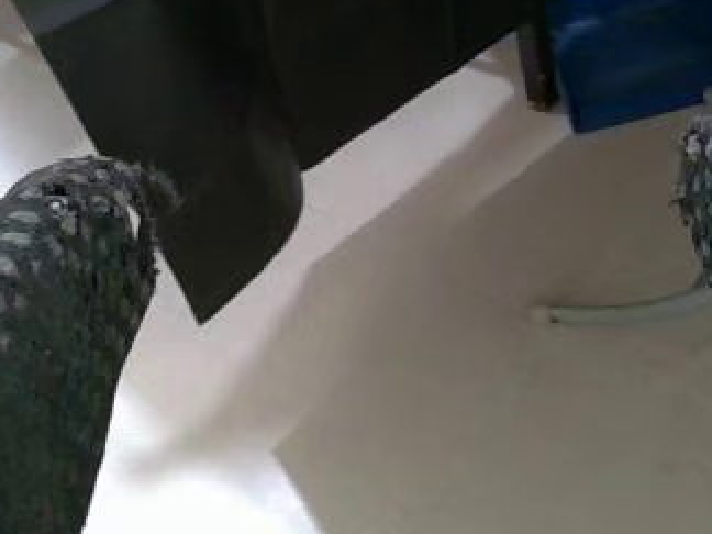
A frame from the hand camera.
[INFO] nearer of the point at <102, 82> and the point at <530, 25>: the point at <102, 82>
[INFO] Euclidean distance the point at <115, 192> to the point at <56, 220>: 11 millimeters
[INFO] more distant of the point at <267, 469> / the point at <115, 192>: the point at <267, 469>
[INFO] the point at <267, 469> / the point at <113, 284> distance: 880 millimeters
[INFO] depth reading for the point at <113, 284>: 87 millimeters
